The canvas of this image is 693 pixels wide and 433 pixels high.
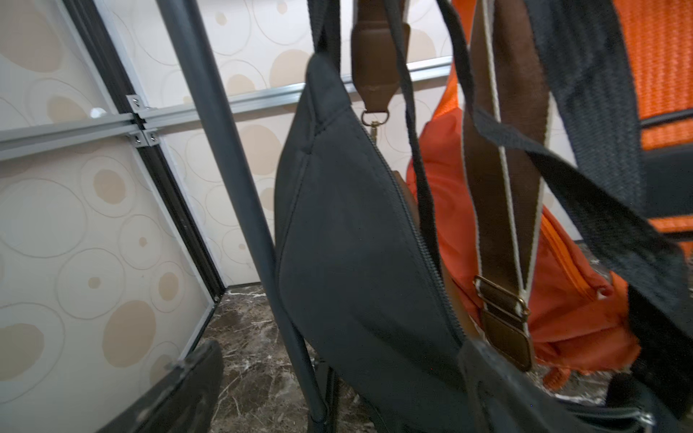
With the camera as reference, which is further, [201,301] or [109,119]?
[201,301]

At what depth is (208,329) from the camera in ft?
1.795

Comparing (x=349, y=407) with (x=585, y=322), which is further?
(x=349, y=407)

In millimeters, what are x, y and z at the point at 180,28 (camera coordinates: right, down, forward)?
(-94, -101, 139)

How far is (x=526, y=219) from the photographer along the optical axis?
153 mm

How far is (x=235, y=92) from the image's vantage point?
0.483 m

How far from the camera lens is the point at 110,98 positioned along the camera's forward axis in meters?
0.450

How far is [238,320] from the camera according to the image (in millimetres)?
556

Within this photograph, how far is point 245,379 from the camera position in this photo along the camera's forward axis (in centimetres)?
43.8

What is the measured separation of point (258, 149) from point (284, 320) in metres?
0.395

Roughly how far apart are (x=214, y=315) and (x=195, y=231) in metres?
0.199

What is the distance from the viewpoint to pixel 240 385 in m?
0.429

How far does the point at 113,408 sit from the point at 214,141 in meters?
0.500

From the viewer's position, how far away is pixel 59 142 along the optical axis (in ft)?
1.117

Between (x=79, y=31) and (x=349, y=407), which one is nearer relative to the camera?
(x=349, y=407)

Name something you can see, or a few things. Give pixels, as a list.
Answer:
- black bag [356, 244]

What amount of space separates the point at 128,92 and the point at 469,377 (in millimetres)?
651

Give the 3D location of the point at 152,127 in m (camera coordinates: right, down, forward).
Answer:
(-0.379, -0.164, 0.480)
